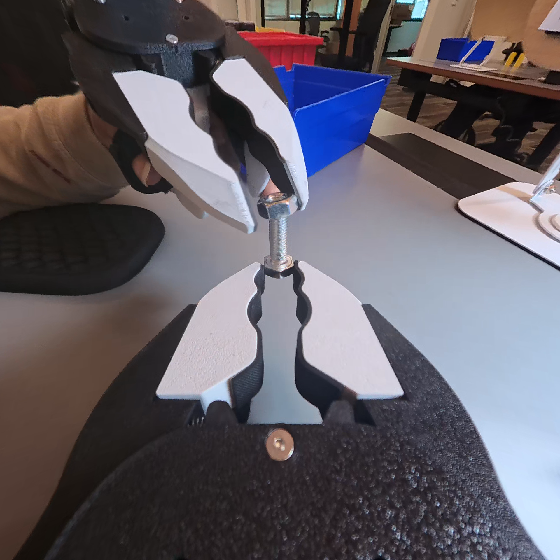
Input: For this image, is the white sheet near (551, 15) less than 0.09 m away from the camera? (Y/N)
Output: N
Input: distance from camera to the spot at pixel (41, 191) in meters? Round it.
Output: 0.25
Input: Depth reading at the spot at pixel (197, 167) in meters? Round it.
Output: 0.10
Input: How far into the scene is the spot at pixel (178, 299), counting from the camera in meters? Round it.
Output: 0.22
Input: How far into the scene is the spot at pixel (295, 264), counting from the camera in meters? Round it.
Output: 0.12
